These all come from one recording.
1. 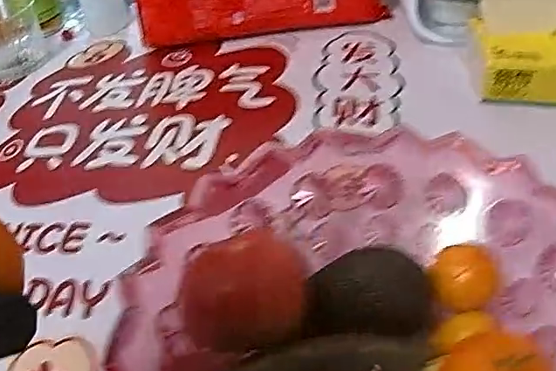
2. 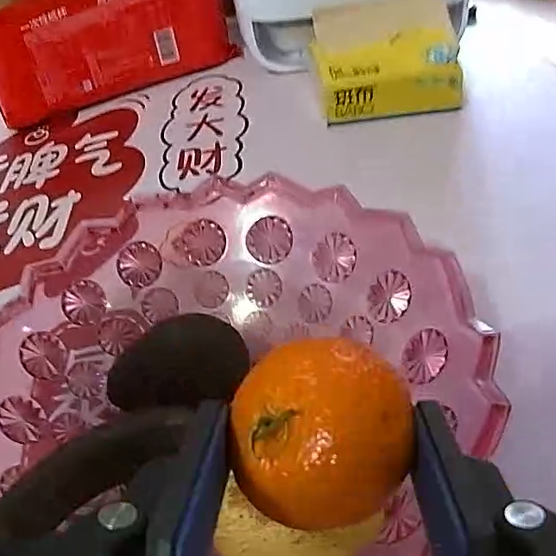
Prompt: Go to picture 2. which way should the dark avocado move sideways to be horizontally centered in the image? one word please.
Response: right

